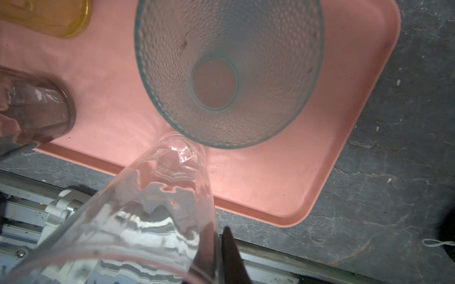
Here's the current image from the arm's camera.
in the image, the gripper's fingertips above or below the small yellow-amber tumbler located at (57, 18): Below
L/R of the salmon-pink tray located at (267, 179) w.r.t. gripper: Right
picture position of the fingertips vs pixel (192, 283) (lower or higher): Higher
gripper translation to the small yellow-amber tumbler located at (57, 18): Left: 14.7 cm / up: 11.8 cm / forward: 12.2 cm
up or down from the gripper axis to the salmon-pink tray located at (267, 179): Down
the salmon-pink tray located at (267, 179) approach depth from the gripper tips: 10.3 cm
